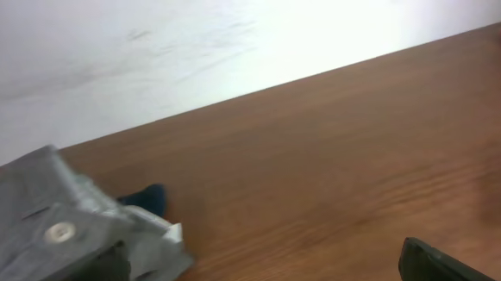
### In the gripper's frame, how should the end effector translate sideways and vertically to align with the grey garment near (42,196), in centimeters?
left by 23.0cm; down by 9.2cm

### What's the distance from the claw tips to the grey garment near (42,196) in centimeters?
29.7cm

